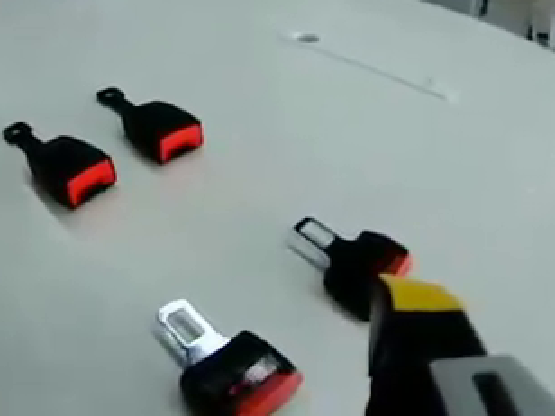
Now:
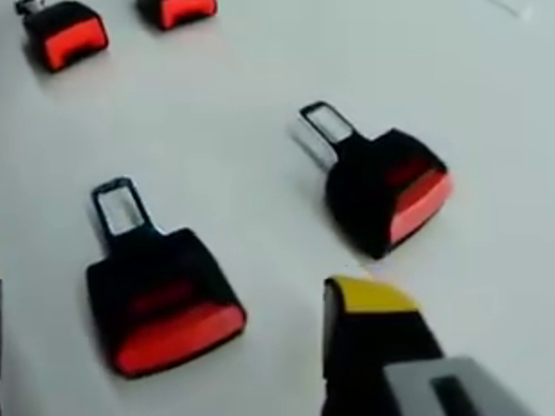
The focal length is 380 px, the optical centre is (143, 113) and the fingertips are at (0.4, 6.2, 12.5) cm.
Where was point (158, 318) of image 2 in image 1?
[248, 392]
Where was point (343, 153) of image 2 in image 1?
[332, 254]
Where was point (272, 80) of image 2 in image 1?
[260, 198]
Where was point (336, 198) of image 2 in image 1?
[333, 288]
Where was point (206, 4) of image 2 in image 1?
[194, 138]
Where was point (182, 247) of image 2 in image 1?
[248, 342]
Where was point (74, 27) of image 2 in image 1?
[89, 169]
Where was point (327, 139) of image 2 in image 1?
[317, 246]
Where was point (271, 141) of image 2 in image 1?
[271, 253]
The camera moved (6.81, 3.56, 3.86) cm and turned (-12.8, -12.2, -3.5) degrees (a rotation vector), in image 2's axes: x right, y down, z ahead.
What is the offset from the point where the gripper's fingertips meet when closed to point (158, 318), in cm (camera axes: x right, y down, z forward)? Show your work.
Same point in image 1: (248, 392)
Lens distortion: too large to triangulate
Estimated depth ≈ 11.2 cm
Right of the camera ≈ 0.5 cm
Down from the camera ≈ 6.8 cm
Offset = (right, down, depth) - fingertips = (0.5, 6.8, 11.2) - (0.4, 6.2, 12.5) = (0.1, 0.6, -1.3) cm
Would closing now pinch that exact spot? yes
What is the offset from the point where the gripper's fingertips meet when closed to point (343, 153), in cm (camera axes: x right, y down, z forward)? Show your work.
Same point in image 1: (332, 254)
Lens distortion: too large to triangulate
Estimated depth ≈ 15.5 cm
Right of the camera ≈ 9.0 cm
Down from the camera ≈ 1.9 cm
Offset = (right, down, depth) - fingertips = (9.0, 1.9, 15.5) - (0.4, 6.2, 12.5) = (8.6, -4.3, 3.0) cm
Would closing now pinch that exact spot? no
